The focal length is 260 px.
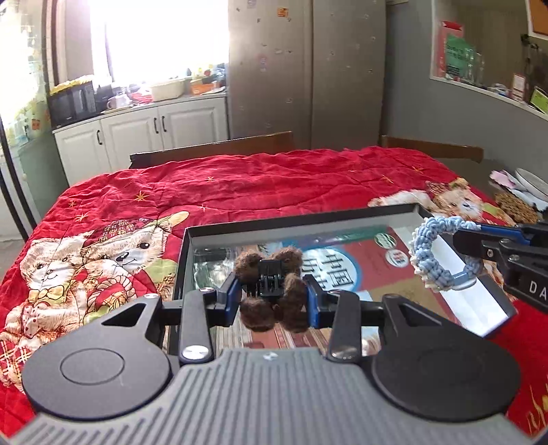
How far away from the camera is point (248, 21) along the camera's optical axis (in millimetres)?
974

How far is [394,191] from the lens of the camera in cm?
42.1

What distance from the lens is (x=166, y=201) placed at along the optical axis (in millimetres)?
400

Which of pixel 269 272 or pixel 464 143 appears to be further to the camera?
pixel 464 143

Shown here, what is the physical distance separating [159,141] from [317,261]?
1610mm

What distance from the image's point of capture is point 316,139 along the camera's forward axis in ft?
4.569

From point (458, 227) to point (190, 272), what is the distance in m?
0.253

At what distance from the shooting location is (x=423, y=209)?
311 mm

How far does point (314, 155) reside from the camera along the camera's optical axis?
547 millimetres

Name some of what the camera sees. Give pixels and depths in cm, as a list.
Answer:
- brown fuzzy clip [272,291]: 13.2 cm
- tray [301,219]: 30.3 cm

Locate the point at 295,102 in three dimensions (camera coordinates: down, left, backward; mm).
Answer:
(-617, -128, -1260)

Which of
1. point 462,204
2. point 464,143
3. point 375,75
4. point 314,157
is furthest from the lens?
point 375,75

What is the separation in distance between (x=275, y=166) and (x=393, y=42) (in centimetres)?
135.2

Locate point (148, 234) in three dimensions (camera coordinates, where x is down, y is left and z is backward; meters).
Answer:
(0.024, 0.172, -0.327)

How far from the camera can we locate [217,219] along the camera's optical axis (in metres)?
0.360

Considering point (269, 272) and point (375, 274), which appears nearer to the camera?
point (269, 272)

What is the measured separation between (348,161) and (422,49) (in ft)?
3.526

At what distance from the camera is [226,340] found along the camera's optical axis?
7.93 inches
